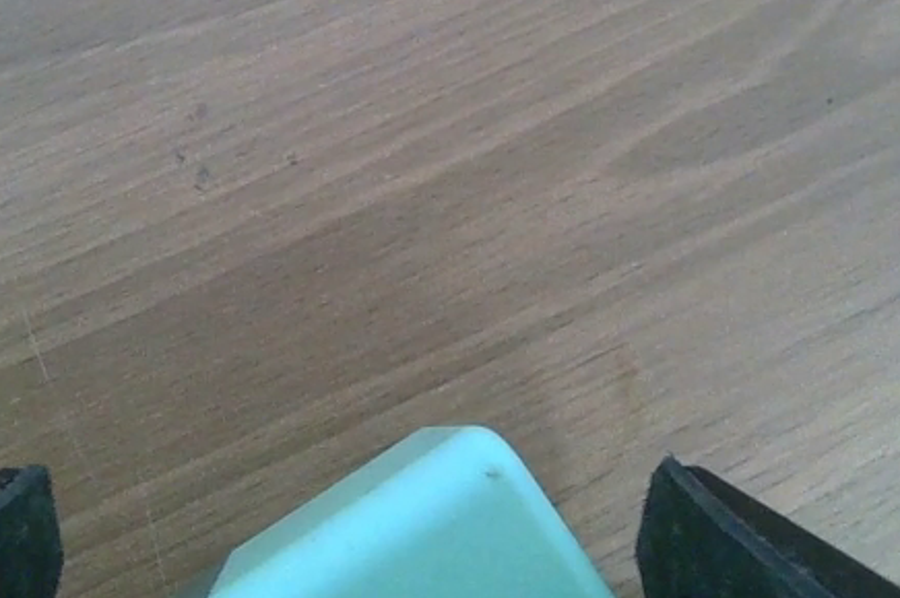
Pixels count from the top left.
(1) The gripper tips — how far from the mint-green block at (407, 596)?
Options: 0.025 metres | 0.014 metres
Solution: 0.025 metres
